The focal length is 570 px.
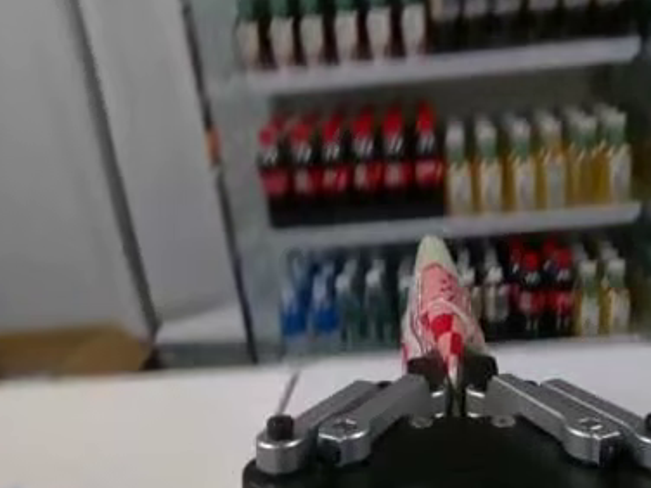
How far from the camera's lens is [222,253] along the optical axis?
218.7 centimetres

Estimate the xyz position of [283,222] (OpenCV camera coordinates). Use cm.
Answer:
(-9.5, -5.3, 140.1)

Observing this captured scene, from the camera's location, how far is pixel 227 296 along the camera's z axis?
88.43 inches

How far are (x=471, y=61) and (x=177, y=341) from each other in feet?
5.113

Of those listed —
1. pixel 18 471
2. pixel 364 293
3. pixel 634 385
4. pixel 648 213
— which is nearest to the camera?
pixel 634 385

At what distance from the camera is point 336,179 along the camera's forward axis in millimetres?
1331

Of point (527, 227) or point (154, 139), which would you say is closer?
point (527, 227)

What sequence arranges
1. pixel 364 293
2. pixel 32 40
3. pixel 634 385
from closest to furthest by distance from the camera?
pixel 634 385 → pixel 364 293 → pixel 32 40

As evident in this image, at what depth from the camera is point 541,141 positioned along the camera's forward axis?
1.249m

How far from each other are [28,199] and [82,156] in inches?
10.81

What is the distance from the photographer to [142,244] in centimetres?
222.3

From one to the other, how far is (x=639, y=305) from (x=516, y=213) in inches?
15.16

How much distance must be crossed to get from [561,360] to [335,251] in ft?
3.433

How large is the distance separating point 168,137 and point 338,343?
103.8cm

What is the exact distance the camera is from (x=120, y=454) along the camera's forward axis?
0.584 meters

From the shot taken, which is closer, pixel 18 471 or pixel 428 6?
pixel 18 471

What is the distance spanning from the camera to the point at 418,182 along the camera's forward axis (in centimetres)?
131.0

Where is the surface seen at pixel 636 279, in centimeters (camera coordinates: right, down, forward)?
(75.2, 8.8, 128.8)

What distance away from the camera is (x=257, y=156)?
138.7cm

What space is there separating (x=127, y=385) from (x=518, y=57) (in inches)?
38.34

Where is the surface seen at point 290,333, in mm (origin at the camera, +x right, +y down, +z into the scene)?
(-81, 221, 1461)

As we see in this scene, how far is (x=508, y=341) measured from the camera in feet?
4.452

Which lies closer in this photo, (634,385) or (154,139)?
(634,385)
